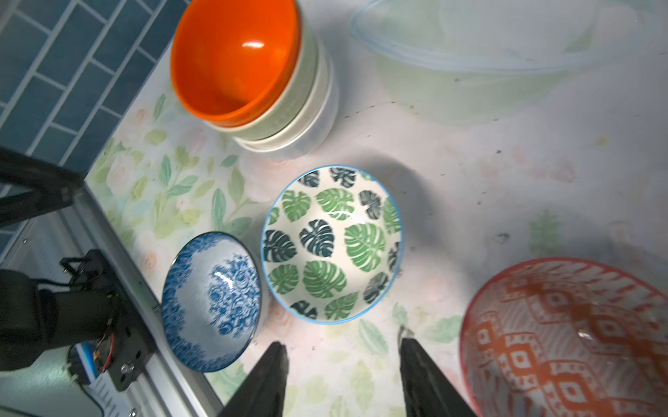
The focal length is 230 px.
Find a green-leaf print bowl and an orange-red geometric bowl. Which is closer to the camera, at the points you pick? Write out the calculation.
Green-leaf print bowl: at (331, 245), depth ≈ 23.7 cm
Orange-red geometric bowl: at (571, 339), depth ≈ 16.7 cm
Depths: 16.7 < 23.7
Closer to the camera: orange-red geometric bowl
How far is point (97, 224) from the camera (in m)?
0.374
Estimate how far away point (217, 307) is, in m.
0.261
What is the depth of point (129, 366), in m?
0.289
